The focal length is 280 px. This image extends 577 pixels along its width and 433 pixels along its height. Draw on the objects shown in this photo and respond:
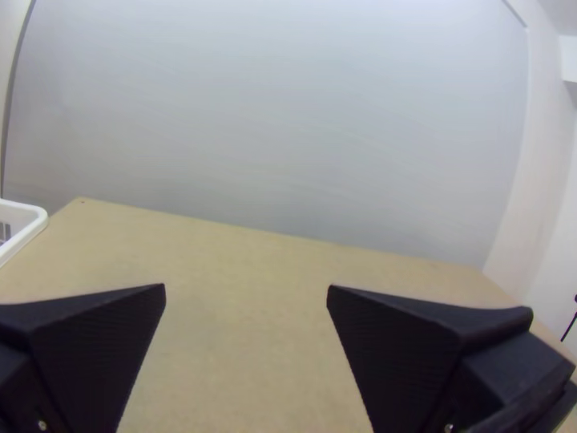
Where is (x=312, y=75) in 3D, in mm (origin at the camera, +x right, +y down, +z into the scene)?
(68, -342, 615)

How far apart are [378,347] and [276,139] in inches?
24.47

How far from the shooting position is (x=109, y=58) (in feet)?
1.56

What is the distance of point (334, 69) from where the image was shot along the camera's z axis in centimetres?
62.0

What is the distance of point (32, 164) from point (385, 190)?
1.01m

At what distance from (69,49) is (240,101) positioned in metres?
0.48

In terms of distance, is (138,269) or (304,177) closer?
(138,269)

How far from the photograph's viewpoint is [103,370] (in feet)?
0.18

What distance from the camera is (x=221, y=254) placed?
37.2cm

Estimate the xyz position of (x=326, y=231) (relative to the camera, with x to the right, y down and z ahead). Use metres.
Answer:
(0.108, 0.041, 0.775)

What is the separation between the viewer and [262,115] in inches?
24.53

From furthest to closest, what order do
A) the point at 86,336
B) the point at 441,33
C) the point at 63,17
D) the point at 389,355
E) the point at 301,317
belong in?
1. the point at 441,33
2. the point at 63,17
3. the point at 301,317
4. the point at 389,355
5. the point at 86,336

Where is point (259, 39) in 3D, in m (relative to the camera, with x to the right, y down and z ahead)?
(-0.053, -0.416, 0.554)

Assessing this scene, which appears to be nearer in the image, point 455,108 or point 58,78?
point 58,78

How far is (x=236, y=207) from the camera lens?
685 mm

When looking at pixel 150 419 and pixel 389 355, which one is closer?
pixel 389 355

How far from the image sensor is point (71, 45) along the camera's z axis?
0.43 m

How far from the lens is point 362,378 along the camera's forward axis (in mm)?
81

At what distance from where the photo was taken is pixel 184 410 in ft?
0.48

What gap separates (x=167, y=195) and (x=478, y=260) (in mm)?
1267

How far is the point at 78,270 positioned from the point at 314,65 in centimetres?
64.2

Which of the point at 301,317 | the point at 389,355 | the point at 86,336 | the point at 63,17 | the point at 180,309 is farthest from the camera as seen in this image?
the point at 63,17

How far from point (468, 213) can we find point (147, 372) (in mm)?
1107
